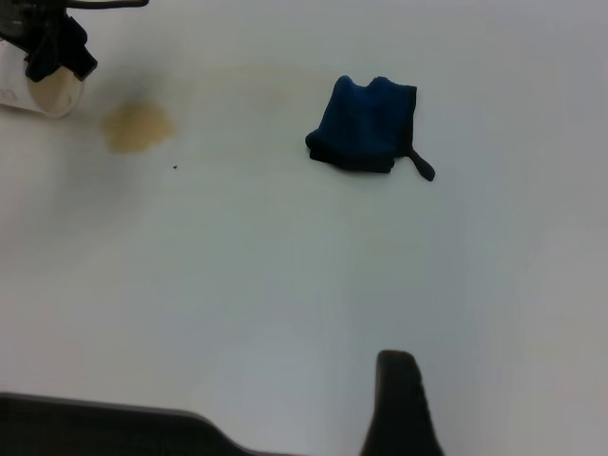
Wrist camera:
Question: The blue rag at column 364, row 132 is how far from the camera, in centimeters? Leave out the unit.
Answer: 60.2

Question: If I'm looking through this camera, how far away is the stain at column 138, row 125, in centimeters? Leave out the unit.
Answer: 62.6

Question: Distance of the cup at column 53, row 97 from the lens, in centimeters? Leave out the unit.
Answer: 61.9

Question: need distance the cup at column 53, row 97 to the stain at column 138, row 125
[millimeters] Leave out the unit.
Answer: 92

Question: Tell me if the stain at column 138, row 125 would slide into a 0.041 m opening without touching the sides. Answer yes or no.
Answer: no

